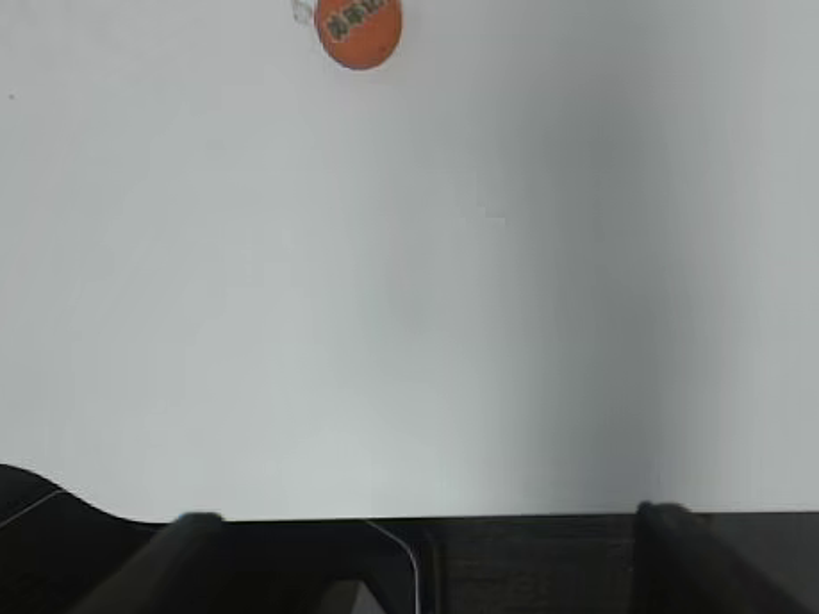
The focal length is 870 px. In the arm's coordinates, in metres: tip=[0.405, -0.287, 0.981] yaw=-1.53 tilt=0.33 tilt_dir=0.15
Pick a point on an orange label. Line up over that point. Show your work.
Orange label: pixel (361, 31)
Where the gripper would land: (442, 409)
Gap right in the image ≈ -0.026 m
Gap up in the image ≈ 0.129 m
Image right, in the arm's axes = (cos(yaw), sin(yaw)) = (cos(-1.53), sin(-1.53)) = (0.041, -0.999)
Image up, in the arm's axes = (-sin(yaw), cos(yaw)) = (0.999, 0.041)
Move = gap right × image right + gap up × image up = -0.026 × (0.041, -0.999) + 0.129 × (0.999, 0.041) = (0.128, 0.031) m
New position = tip + move = (0.405, -0.287) + (0.128, 0.031) = (0.533, -0.256) m
Length of the move = √(0.128² + 0.031²) = 0.132 m
Already lined up (within 0.02 m)? 0.132 ≥ 0.02, so no
